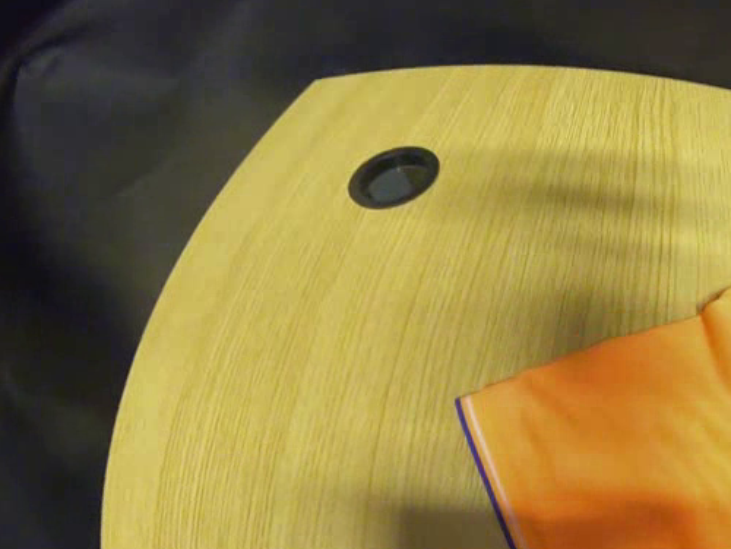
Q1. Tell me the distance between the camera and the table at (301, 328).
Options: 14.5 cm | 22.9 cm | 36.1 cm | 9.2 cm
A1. 22.9 cm

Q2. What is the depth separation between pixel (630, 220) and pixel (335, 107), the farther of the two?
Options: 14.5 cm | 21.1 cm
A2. 14.5 cm

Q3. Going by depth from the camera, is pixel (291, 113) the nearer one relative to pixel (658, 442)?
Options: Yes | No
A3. No

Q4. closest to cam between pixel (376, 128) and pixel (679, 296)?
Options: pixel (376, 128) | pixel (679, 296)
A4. pixel (679, 296)

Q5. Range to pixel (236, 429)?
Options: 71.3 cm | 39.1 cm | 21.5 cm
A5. 21.5 cm

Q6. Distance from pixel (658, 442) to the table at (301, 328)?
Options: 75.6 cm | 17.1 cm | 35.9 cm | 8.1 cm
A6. 17.1 cm

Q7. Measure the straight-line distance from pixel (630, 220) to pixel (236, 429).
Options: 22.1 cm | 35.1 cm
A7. 22.1 cm

